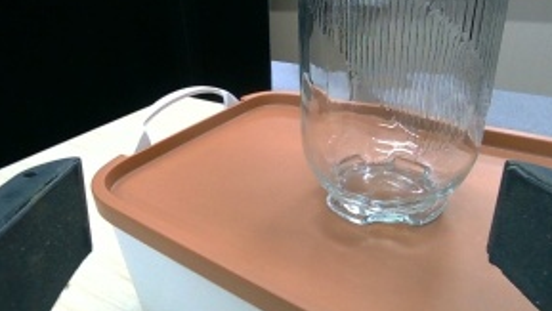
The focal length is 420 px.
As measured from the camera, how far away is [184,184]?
22.7cm

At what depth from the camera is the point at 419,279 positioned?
0.530 ft

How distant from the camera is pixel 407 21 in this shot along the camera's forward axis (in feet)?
0.47

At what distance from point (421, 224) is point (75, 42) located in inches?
40.31

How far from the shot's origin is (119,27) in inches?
43.01

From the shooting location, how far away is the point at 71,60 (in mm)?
986

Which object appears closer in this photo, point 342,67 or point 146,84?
point 342,67

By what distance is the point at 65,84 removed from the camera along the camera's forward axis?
3.236 ft

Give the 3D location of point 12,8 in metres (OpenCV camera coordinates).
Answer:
(-0.566, -0.317, 0.842)

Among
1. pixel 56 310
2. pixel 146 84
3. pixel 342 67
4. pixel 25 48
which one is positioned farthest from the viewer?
pixel 146 84

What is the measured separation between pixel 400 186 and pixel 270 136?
0.395ft

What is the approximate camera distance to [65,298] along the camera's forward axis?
27.7 cm

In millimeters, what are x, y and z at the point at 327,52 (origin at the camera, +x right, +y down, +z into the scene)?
(19, -39, 158)

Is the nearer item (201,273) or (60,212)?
(60,212)

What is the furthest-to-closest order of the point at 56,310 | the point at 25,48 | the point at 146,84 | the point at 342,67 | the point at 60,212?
the point at 146,84
the point at 25,48
the point at 56,310
the point at 342,67
the point at 60,212

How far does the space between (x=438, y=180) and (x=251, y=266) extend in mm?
82

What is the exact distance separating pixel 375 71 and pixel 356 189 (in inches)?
2.05

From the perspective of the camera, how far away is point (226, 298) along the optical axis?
17.4 cm

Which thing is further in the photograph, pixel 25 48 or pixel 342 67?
pixel 25 48

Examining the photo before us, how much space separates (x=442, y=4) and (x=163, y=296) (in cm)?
18.7

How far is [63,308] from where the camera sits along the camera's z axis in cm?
26.9

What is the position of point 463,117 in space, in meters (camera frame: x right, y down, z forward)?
(0.070, -0.015, 0.160)

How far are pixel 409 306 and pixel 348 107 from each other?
7.5cm
